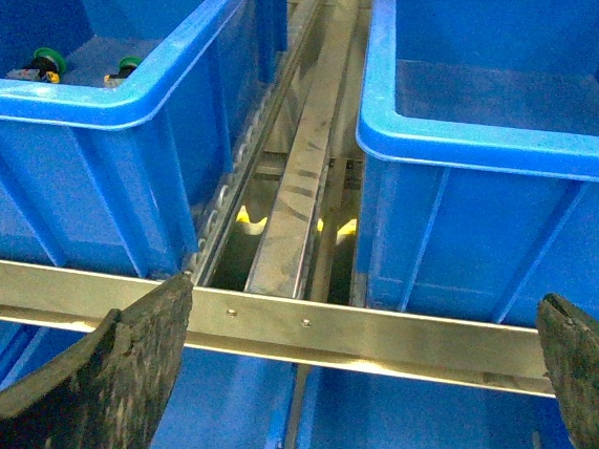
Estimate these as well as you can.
I need to center on the blue plastic bin at [563, 210]. Shift left or right? Reply in plain English.
=> The blue plastic bin at [563, 210] is positioned to the gripper's right.
In the approach direction, what's the distance between the fingertips and the blue plastic bin at [563, 210]? Give it in centimeters. Reply in plain English.
=> Along the gripper's pointing direction, the blue plastic bin at [563, 210] lies ahead of the fingertips by 9.7 centimetres.
